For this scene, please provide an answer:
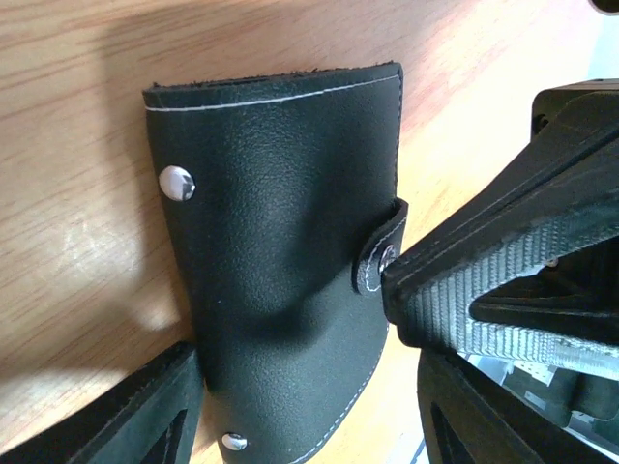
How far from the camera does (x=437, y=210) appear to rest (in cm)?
21.6

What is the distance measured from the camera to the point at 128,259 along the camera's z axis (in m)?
0.077

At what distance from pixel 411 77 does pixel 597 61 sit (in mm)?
651

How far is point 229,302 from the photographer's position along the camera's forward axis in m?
0.081

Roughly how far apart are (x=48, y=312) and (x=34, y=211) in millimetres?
19

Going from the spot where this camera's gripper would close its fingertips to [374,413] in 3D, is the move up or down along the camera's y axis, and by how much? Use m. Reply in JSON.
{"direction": "down", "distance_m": 0.078}

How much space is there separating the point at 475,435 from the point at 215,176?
70 millimetres

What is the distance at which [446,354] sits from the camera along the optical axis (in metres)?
0.086

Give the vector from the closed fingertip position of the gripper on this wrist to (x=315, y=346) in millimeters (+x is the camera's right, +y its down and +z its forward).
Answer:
(2, -3, 3)

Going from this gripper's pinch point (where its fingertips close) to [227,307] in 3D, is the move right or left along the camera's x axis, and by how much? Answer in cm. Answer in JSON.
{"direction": "left", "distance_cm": 1.8}

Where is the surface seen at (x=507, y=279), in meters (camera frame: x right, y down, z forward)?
(0.043, 0.011, 0.080)

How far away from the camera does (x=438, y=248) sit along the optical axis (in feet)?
0.281

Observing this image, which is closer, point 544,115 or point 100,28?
point 100,28

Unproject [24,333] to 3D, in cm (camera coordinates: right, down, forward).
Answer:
(-4.9, 1.8, 6.5)

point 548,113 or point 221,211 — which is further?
point 548,113

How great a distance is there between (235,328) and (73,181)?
44 millimetres

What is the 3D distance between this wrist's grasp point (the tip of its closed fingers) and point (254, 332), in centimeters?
1.9

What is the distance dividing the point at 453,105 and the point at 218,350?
169 mm

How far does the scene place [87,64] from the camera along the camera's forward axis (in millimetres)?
62

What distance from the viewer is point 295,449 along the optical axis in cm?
10.7

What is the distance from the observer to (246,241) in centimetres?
7.6

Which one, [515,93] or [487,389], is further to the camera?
[515,93]

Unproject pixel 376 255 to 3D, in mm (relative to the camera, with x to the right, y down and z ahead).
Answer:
(19, 7, 104)

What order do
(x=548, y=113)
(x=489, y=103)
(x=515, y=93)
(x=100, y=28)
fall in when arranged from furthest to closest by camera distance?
(x=515, y=93) → (x=489, y=103) → (x=548, y=113) → (x=100, y=28)

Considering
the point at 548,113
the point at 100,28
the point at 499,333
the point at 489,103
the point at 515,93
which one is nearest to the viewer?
the point at 100,28

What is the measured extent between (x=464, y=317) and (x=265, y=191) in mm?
52

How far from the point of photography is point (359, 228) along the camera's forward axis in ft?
0.322
